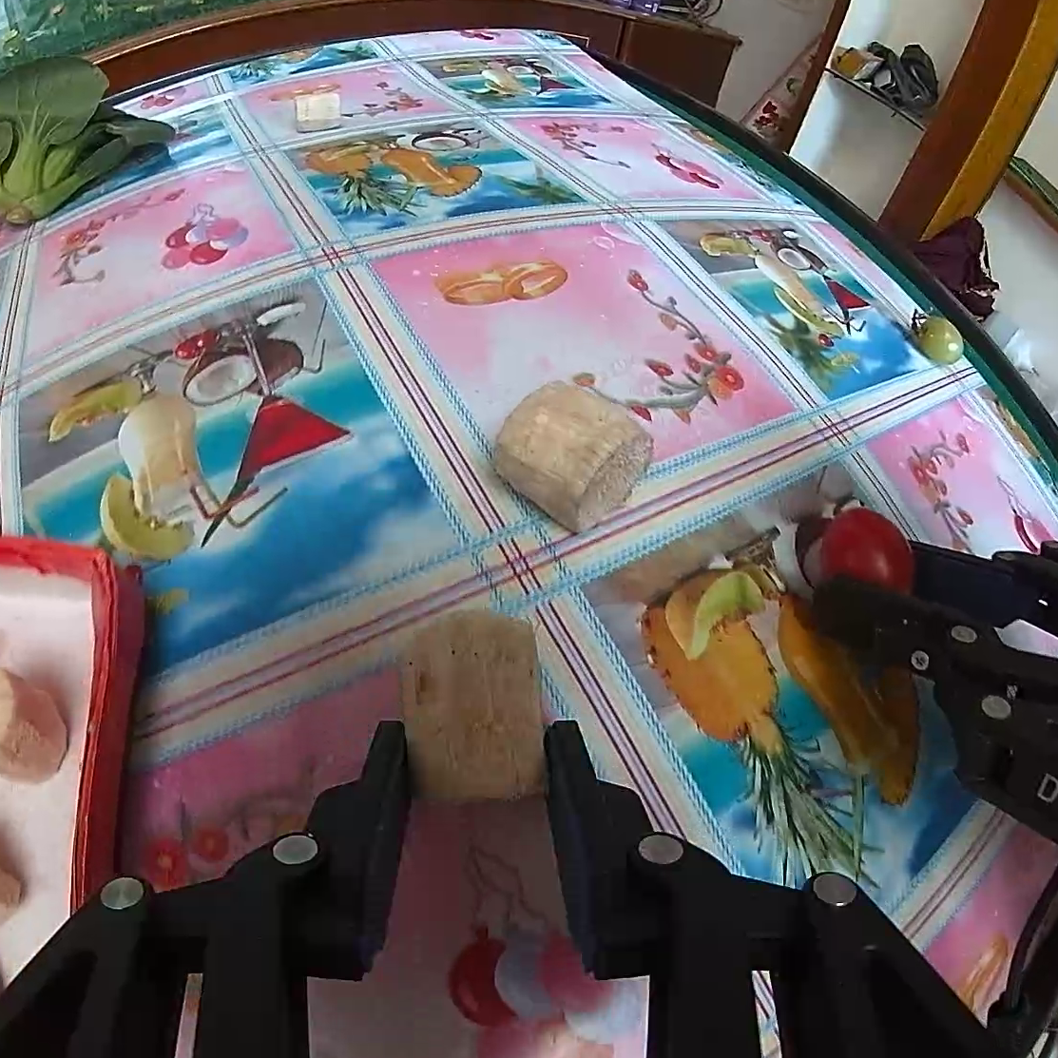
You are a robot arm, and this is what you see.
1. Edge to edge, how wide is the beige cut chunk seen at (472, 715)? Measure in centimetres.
2.7 cm
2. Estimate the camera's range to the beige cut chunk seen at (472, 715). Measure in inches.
4.1 in
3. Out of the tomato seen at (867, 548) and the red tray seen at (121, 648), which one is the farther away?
The tomato
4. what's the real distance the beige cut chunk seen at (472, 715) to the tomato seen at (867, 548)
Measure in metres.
0.114 m
